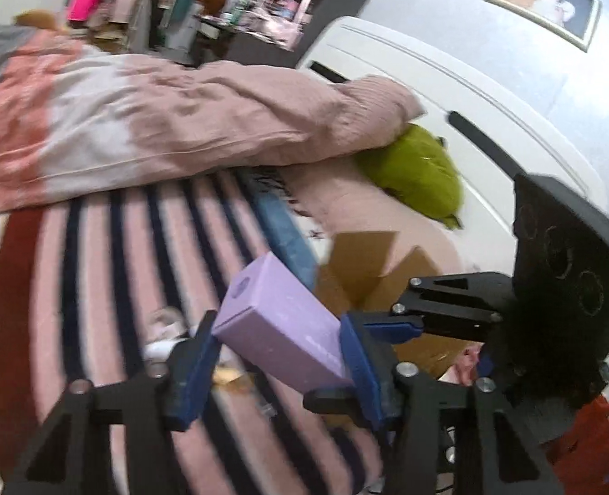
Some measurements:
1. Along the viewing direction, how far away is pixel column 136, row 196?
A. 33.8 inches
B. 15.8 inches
B
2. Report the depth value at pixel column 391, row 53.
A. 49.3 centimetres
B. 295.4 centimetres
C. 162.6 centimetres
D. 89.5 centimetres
D
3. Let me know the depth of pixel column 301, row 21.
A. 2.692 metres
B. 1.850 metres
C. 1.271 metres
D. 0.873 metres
C
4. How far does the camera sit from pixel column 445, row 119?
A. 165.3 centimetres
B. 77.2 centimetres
B
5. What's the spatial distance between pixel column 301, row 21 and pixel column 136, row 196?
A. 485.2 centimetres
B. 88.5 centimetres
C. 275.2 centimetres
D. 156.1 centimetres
D
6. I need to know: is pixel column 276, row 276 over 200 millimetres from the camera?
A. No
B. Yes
A
